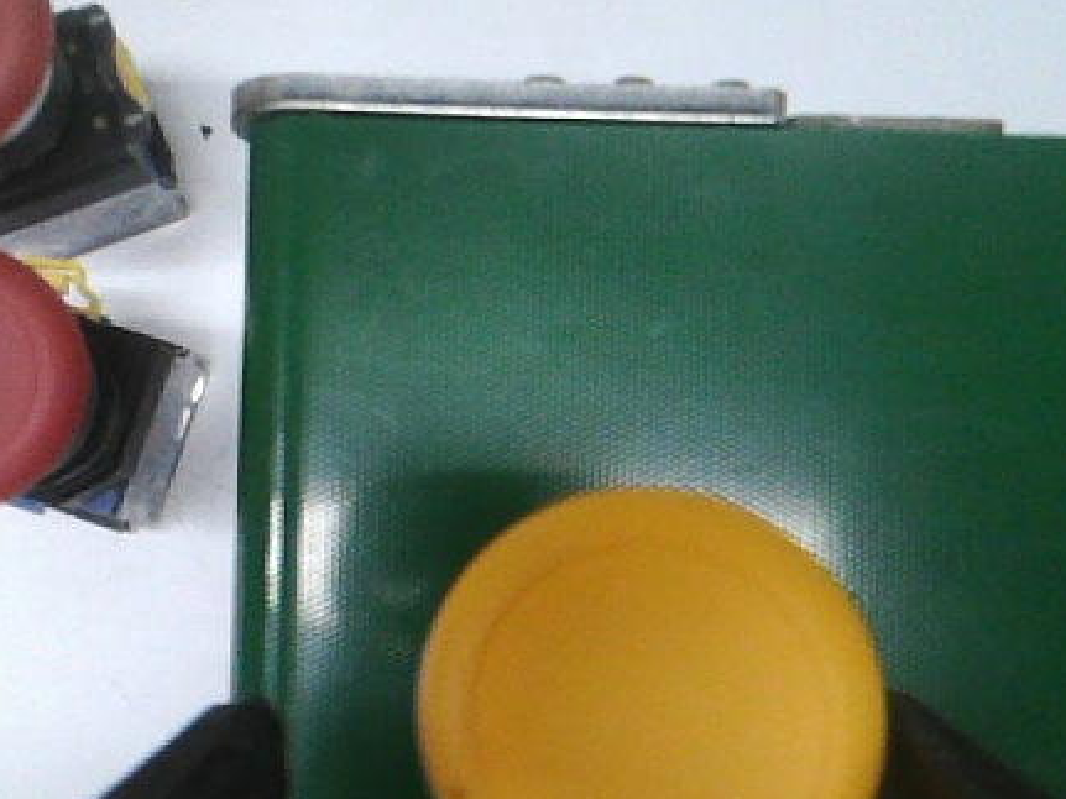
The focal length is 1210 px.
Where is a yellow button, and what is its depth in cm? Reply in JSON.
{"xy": [654, 713], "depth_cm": 10.2}
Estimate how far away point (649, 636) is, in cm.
10.2
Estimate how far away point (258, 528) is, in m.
0.174
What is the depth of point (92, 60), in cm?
20.2
